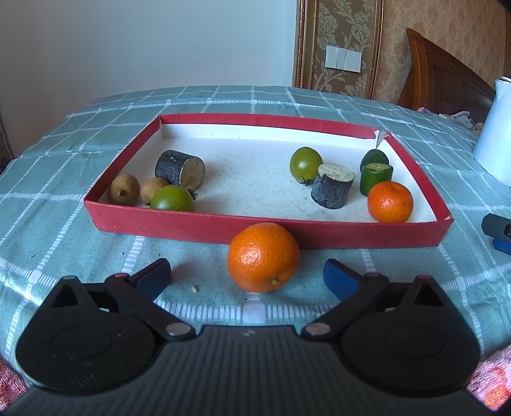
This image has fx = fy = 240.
**open gripper how much for the orange at x=263, y=257?**
I'd put it at 1.6 inches.

**I need to know which is nearer the camera, the wooden headboard at x=430, y=91 or the red shallow box at x=249, y=185.**
The red shallow box.

**How far is the green round fruit at x=306, y=161 from where the picture was taken?**
It's about 8.6 inches away.

